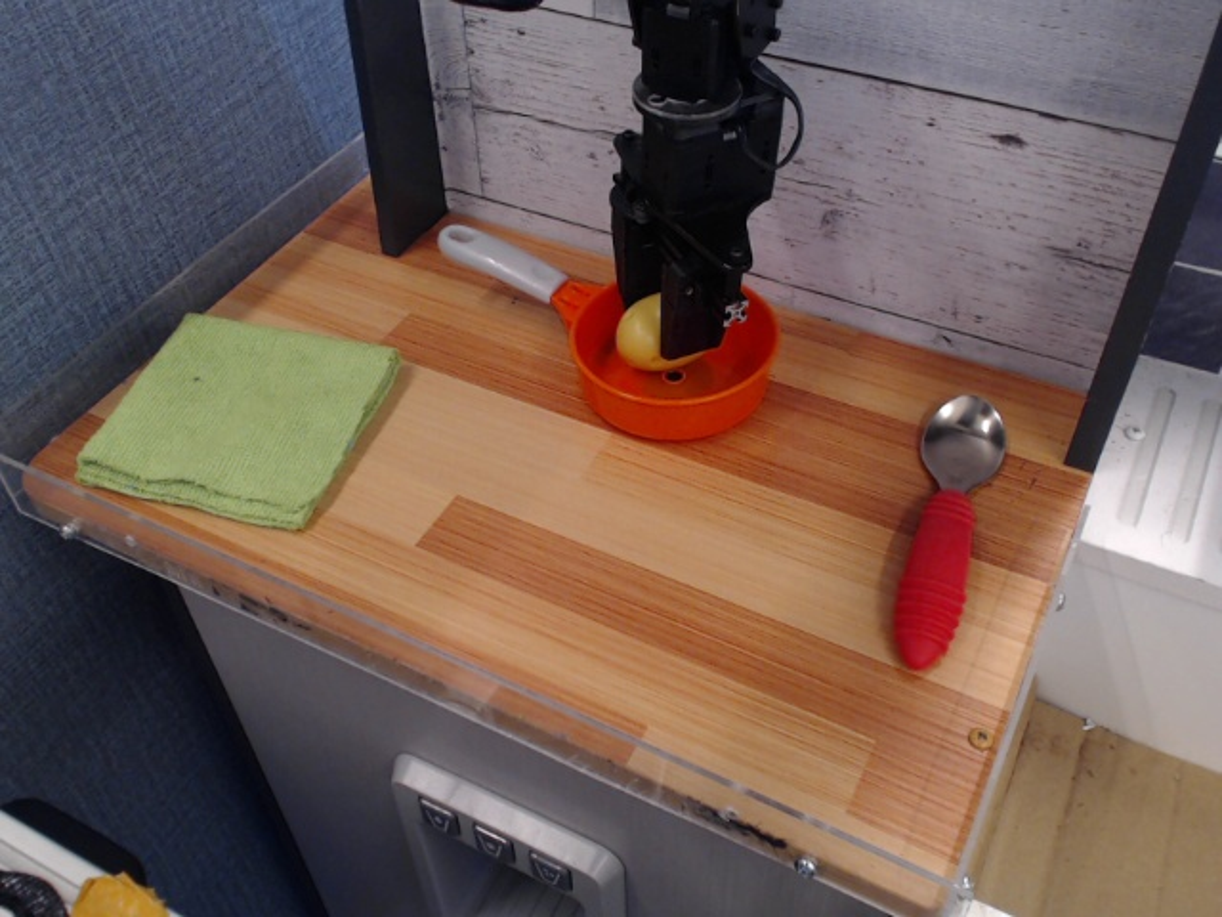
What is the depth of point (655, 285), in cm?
51.2
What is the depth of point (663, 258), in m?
0.503
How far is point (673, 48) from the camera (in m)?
0.405
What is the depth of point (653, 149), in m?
0.440
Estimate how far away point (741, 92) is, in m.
0.425
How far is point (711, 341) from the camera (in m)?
0.484
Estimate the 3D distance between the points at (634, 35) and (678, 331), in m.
0.113
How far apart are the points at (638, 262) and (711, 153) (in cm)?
7.7
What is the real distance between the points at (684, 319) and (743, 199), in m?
0.052
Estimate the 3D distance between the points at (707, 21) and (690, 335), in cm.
12.8
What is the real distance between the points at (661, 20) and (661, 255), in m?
0.120
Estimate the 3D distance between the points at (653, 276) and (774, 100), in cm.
10.4
